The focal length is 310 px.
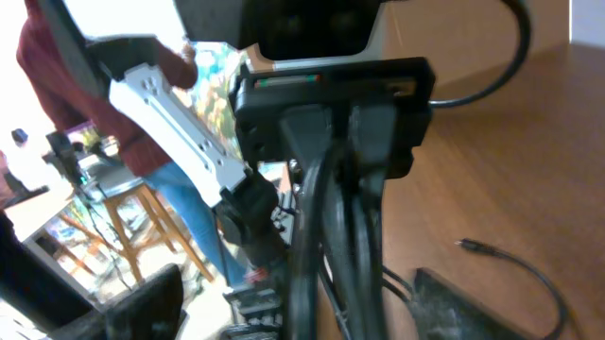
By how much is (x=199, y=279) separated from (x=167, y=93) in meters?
1.74

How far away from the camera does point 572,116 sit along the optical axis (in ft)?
1.77

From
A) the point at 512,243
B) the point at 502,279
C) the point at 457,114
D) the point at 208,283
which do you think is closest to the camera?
the point at 502,279

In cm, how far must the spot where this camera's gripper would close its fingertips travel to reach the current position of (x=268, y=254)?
37.1

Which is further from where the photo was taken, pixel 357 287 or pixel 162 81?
pixel 162 81

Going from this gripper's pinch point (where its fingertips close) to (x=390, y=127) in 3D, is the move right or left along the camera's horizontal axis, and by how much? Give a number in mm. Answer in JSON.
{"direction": "right", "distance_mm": 39}

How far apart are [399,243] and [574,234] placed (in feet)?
0.66

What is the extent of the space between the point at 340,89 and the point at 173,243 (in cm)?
240.0

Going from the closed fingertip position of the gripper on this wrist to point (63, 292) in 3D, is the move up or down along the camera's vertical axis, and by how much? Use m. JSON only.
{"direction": "down", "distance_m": 0.043}

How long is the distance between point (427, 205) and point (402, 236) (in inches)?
3.02

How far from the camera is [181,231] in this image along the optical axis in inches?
79.60

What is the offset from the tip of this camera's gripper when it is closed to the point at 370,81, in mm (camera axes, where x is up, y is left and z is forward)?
(78, -34, 55)

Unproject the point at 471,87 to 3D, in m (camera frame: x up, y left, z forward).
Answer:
(0.213, -0.442, 0.787)

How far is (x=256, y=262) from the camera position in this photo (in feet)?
1.48

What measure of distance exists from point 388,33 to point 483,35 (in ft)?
0.82

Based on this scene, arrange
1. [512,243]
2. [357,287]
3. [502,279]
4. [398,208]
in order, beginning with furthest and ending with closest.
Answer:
1. [398,208]
2. [512,243]
3. [502,279]
4. [357,287]

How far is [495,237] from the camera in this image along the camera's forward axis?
395 mm

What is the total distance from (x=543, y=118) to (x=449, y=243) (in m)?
0.35

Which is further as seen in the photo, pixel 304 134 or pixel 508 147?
pixel 508 147

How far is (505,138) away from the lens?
56.0cm

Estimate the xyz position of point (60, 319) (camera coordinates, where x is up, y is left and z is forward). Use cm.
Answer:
(-9.3, 14.8, 18.9)

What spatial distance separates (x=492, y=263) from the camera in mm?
367

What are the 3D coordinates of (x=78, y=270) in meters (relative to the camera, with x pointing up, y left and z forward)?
(-0.764, 1.671, 2.298)

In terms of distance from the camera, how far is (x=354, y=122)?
133 mm

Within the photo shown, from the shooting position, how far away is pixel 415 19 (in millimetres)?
794

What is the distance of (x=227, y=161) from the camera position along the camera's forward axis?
1.368ft

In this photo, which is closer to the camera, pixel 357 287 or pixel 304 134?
pixel 357 287
